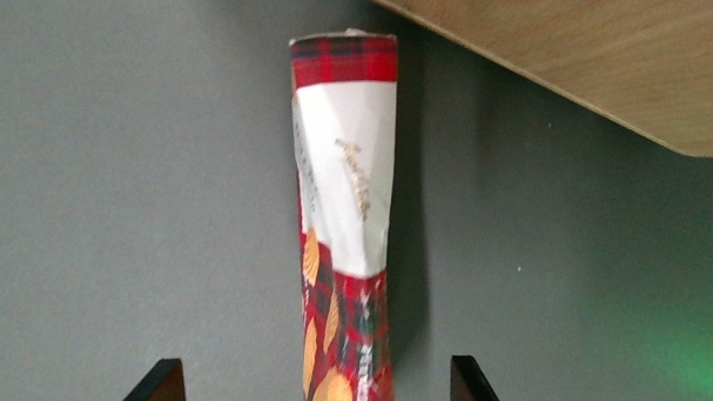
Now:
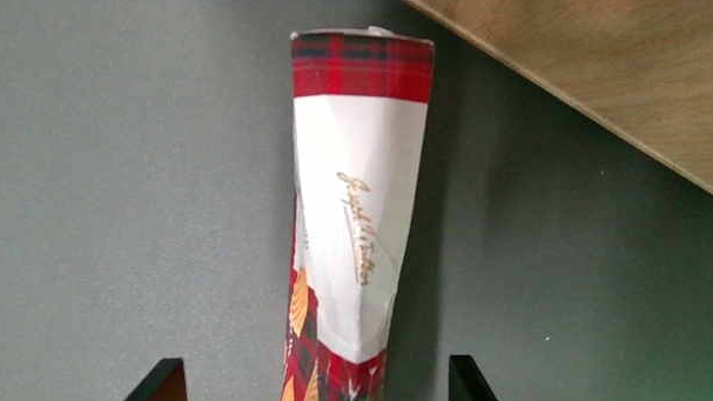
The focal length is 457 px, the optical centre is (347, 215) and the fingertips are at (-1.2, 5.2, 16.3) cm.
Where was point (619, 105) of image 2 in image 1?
[551, 68]
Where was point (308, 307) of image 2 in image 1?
[320, 258]
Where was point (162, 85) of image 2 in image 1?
[174, 89]
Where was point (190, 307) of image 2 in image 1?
[218, 275]
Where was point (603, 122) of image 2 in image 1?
[542, 83]
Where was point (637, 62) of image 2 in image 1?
[552, 35]
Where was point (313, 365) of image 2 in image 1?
[330, 298]
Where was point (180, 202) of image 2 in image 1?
[200, 188]
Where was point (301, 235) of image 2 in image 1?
[307, 202]
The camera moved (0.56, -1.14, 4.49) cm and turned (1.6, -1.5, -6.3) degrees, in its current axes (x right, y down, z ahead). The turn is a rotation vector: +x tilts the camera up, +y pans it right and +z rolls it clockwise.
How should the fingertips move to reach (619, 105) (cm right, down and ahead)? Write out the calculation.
In image 1: (551, 68)
Lens distortion: small
Without the rotation = (551, 68) rotated by (-1.6, 1.5, 6.3) degrees = (578, 104)
Disparity in x = 578 - 619 = -41 px
Pixels from centre = 578 - 347 = 231 px
Depth = (focal length * move right - pixels from centre * move ahead) / disparity = (457 * 0.56 - 231 * 4.49) / (-41) = (255.92 - 1037.19) / (-41) = -781.27 / (-41) = 19.1 cm
Right of the camera = (x - centre x) * depth / focal length = (619 - 347) * 19.1 / 457 = 11.4 cm
Down from the camera = (y - centre y) * depth / focal length = (105 - 215) * 19.1 / 457 = -4.6 cm
Offset = (right, down, depth) - fingertips = (11.4, -4.6, 19.1) - (-1.2, 5.2, 16.3) = (12.6, -9.8, 2.8) cm
Would closing now pinch that exact spot? no
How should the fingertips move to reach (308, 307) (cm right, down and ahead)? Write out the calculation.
In image 1: (320, 258)
Lens distortion: small
Without the rotation = (320, 258) rotated by (-1.6, 1.5, 6.3) degrees = (327, 268)
Disparity in y = 268 - 307 = -39 px
Pixels from centre = 268 - 215 = 53 px
Depth = (focal length * move down - pixels from centre * move ahead) / disparity = (457 * (-1.14) - 53 * 4.49) / (-39) = (-520.98 - 237.97) / (-39) = -758.95 / (-39) = 19.5 cm
Right of the camera = (x - centre x) * depth / focal length = (308 - 347) * 19.5 / 457 = -1.7 cm
Down from the camera = (y - centre y) * depth / focal length = (307 - 215) * 19.5 / 457 = 3.9 cm
Offset = (right, down, depth) - fingertips = (-1.7, 3.9, 19.5) - (-1.2, 5.2, 16.3) = (-0.5, -1.3, 3.2) cm
Would closing now pinch that exact spot? no
